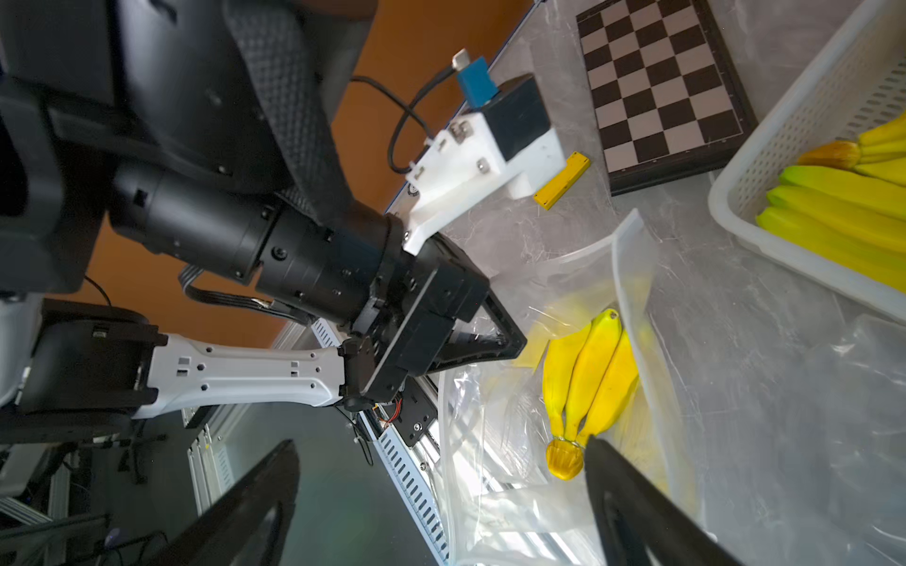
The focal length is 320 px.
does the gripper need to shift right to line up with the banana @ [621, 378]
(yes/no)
Yes

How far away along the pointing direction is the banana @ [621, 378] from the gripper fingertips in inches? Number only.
8.3

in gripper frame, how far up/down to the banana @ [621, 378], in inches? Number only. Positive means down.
6.6

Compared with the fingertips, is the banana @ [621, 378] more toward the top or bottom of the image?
Top

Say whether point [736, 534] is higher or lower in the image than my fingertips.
Lower

